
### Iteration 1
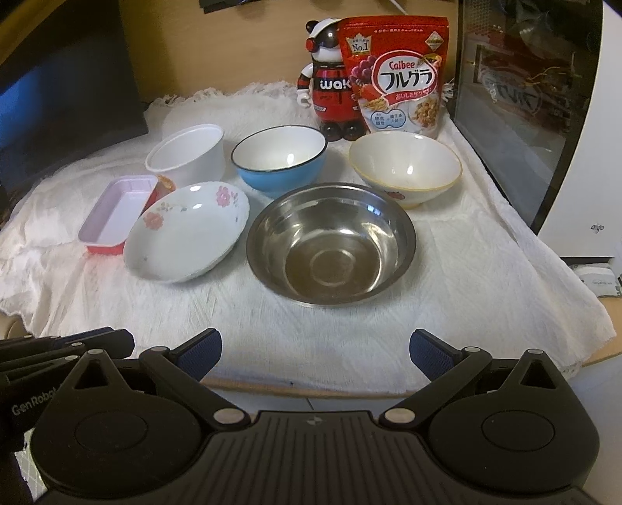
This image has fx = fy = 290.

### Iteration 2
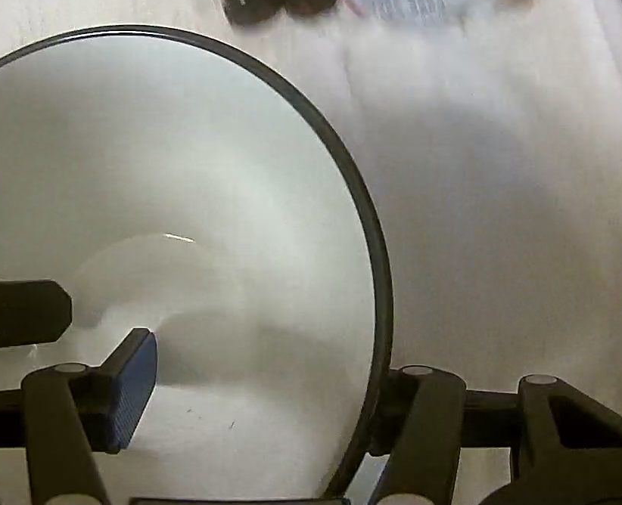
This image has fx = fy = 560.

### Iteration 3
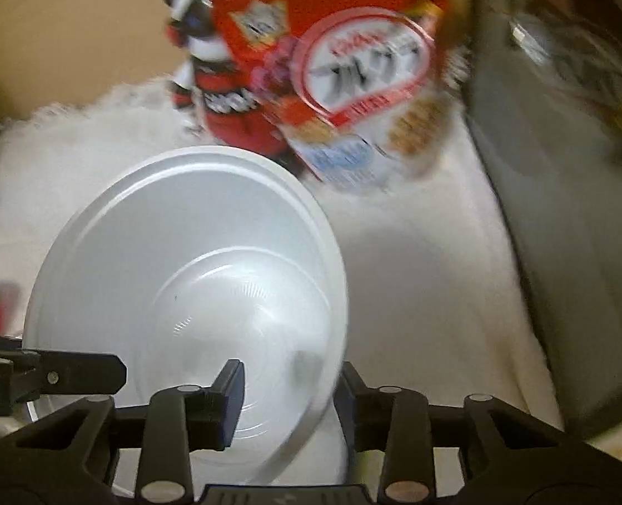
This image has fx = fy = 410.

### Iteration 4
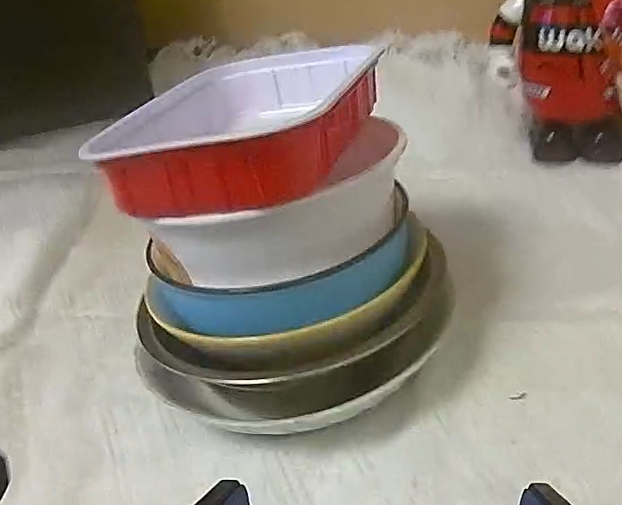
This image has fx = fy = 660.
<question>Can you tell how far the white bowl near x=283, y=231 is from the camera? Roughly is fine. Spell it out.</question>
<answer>Twenty-nine centimetres</answer>
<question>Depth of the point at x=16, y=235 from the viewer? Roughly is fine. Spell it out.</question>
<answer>Fifty-eight centimetres</answer>
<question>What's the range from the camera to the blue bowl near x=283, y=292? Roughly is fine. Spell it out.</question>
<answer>Thirty centimetres</answer>
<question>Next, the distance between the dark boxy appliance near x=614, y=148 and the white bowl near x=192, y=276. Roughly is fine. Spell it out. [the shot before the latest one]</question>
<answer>Twenty-four centimetres</answer>
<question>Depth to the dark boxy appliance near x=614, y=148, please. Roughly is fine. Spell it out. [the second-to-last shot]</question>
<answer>Nineteen centimetres</answer>
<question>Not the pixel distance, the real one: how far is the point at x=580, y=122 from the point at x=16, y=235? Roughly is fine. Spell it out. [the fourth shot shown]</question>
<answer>Fifty-one centimetres</answer>
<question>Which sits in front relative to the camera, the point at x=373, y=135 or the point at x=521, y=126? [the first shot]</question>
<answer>The point at x=521, y=126</answer>
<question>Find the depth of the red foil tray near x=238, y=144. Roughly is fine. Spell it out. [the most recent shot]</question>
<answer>Twenty-seven centimetres</answer>
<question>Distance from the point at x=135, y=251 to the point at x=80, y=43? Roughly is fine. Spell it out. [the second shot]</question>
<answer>Six centimetres</answer>
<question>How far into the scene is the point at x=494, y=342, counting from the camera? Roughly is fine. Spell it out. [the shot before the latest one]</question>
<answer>Thirty centimetres</answer>
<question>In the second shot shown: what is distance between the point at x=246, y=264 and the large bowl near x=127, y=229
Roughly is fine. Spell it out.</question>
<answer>Four centimetres</answer>
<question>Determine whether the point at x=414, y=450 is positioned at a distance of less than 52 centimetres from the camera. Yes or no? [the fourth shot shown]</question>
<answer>Yes</answer>
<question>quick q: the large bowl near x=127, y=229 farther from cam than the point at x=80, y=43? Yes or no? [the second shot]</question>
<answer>Yes</answer>
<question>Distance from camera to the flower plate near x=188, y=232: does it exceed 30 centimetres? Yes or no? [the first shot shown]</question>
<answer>Yes</answer>
